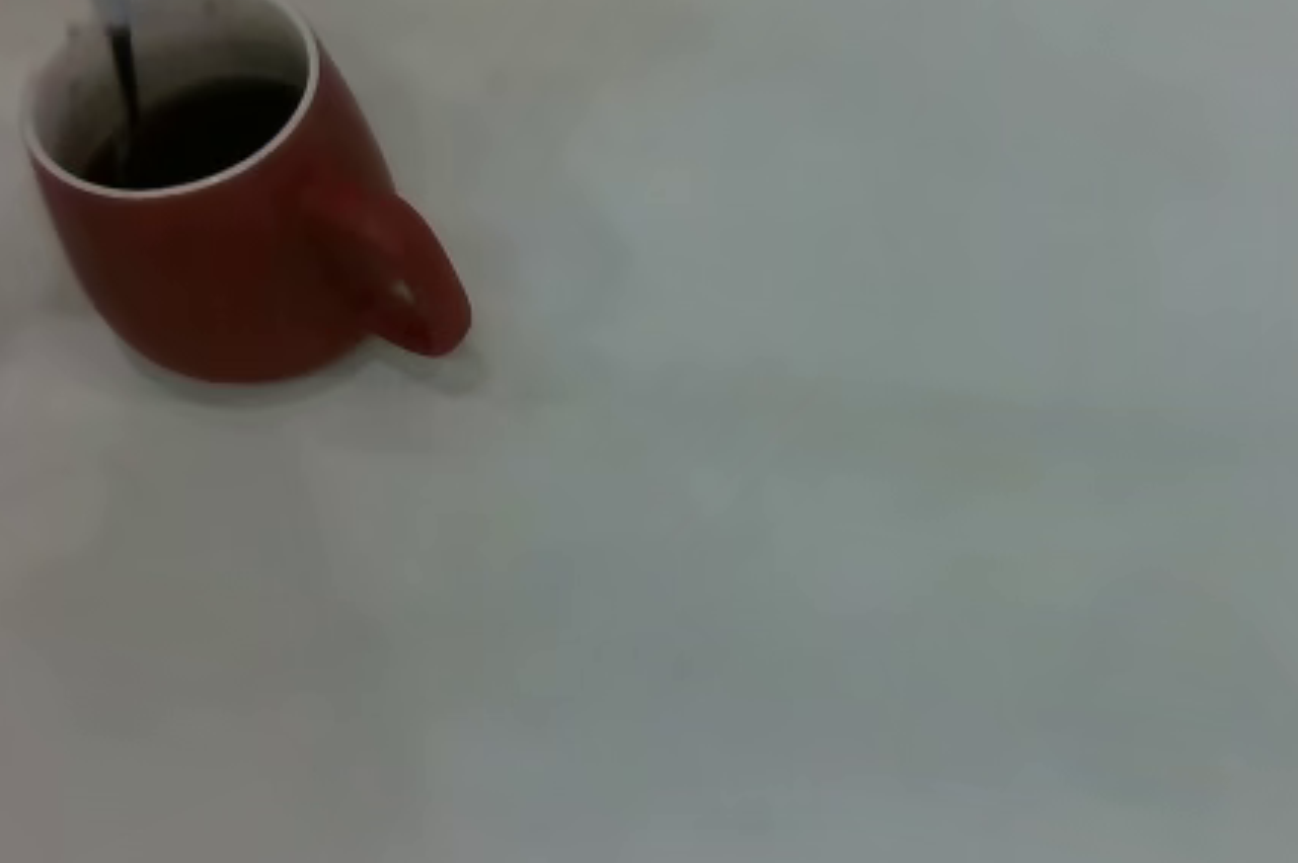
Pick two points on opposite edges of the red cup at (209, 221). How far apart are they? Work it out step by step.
Real size ≈ 9.5 cm
Endpoints: (87, 294), (366, 128)
Size in pixels = √((366 - 87)² + (294 - 128)²) = 325 px
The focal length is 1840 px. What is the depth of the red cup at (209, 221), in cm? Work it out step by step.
Depth = focal length · real size / size in pixels = 1840 · 9.5 / 325 = 53.8 cm
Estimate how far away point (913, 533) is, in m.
0.557
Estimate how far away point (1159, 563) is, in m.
0.553
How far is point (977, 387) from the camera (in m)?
0.582
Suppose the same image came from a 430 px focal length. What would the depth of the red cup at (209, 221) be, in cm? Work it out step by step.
Depth = focal length · real size / size in pixels = 430 · 9.5 / 325 = 12.6 cm
